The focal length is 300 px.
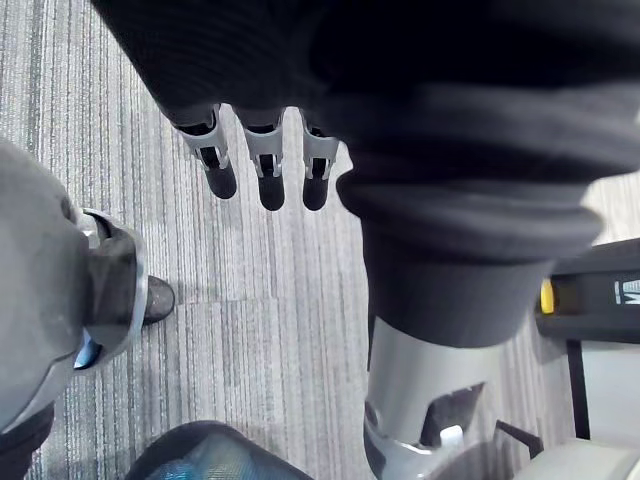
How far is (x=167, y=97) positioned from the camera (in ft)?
0.248

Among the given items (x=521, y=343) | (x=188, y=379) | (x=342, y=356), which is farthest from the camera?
(x=521, y=343)

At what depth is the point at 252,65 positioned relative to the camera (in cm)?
6.2

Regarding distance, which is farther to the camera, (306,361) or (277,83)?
(306,361)

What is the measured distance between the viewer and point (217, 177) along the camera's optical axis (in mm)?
151

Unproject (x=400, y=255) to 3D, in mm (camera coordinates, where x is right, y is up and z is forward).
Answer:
(15, -2, 64)

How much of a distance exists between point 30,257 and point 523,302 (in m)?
0.135

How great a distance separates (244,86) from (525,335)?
1.049m

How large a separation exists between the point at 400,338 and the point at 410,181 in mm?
36

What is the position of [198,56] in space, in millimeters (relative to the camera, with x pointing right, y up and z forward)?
(-26, 38, 61)

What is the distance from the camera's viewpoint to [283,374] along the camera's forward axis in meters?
0.472

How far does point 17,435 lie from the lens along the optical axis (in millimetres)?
91

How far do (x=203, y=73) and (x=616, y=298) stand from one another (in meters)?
1.205

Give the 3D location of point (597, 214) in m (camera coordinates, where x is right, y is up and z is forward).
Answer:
(0.053, 0.007, 0.060)

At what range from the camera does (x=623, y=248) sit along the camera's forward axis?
87.1 centimetres

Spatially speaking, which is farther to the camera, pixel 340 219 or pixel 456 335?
pixel 340 219

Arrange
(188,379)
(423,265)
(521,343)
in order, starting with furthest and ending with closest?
(521,343)
(188,379)
(423,265)

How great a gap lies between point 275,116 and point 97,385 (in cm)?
39.6

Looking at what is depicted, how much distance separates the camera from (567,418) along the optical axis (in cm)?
101.3

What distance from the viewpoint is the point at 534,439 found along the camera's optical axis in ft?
2.491

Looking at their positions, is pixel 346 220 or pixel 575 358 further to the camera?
pixel 575 358

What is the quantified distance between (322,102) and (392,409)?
76 mm

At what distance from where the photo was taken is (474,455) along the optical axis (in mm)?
688
